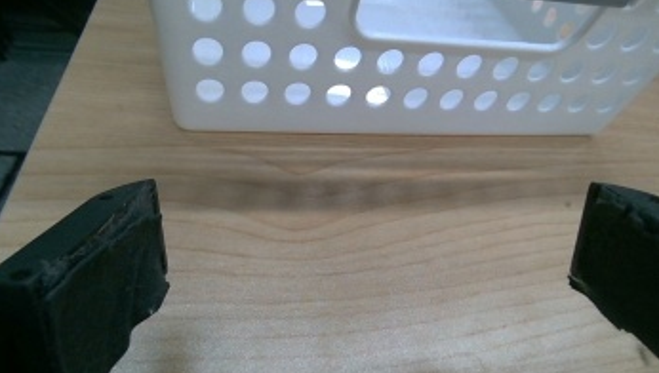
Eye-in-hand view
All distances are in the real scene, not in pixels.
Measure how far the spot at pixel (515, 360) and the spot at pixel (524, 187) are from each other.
7.4 cm
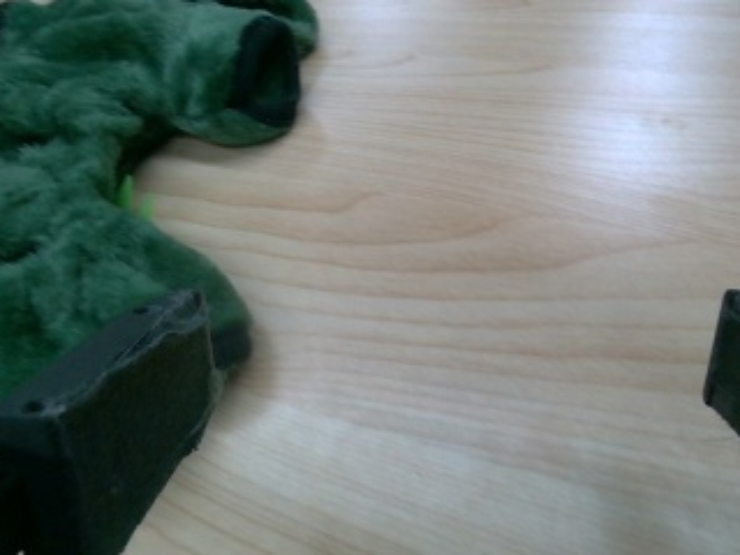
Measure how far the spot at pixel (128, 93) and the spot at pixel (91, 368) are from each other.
17.8 cm
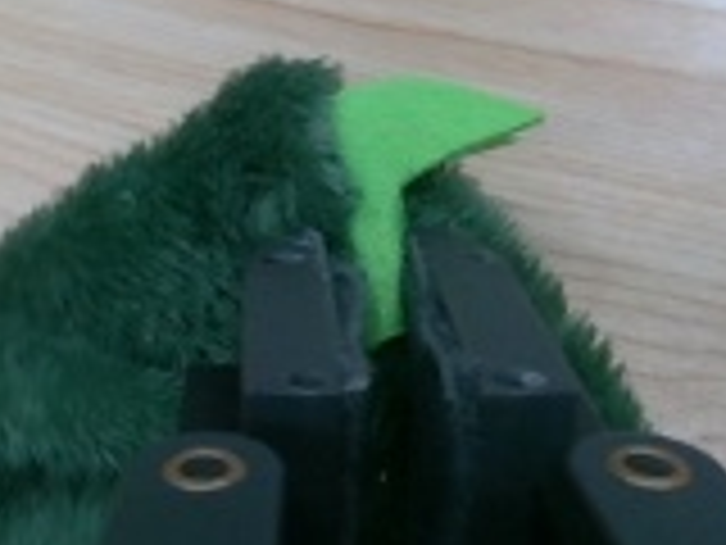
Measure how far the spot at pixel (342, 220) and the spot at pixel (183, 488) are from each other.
4.1 cm
